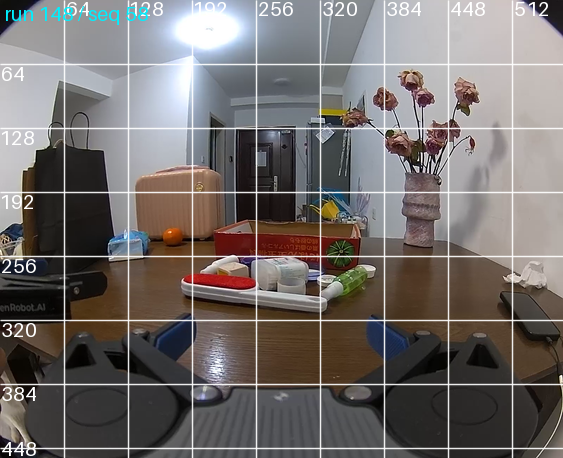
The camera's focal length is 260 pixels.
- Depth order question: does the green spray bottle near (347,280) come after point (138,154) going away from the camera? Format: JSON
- {"value": false}
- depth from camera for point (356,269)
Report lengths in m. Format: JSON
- {"value_m": 0.445}
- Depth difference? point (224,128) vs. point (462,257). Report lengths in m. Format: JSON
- {"value_m": 3.444}
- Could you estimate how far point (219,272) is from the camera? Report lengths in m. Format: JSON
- {"value_m": 0.448}
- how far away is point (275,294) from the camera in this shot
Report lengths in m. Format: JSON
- {"value_m": 0.364}
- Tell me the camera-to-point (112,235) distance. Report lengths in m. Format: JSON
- {"value_m": 0.684}
